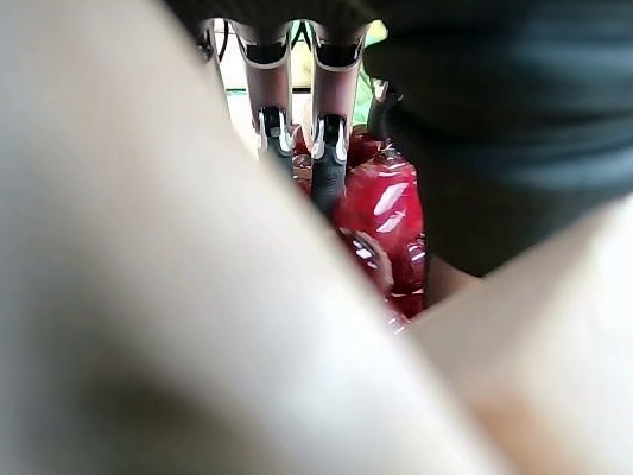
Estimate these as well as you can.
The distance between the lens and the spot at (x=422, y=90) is 7 centimeters.
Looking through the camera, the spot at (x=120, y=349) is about 6 centimeters away.
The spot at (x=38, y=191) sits 7 centimeters from the camera.
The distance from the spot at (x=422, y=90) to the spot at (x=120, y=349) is 7 centimeters.
